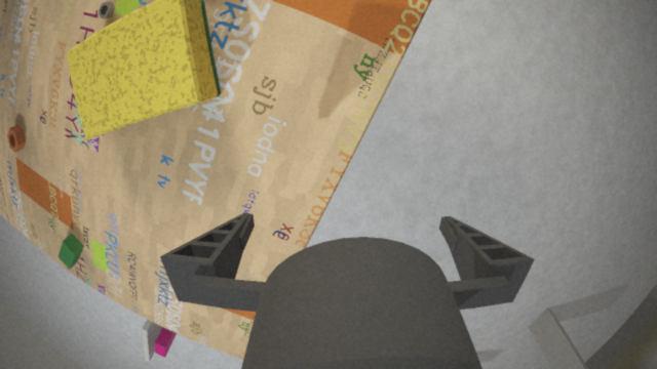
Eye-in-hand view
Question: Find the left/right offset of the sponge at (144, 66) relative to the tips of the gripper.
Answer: 4.9 in to the left, more or less.

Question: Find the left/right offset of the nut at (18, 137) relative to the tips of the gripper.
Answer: 14.1 in to the left, more or less.

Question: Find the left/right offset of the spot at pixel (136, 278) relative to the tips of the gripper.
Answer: 9.0 in to the left, more or less.

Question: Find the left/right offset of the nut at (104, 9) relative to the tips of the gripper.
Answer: 7.5 in to the left, more or less.

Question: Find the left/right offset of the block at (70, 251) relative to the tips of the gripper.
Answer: 12.1 in to the left, more or less.

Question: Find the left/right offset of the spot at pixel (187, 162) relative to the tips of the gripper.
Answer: 4.8 in to the left, more or less.

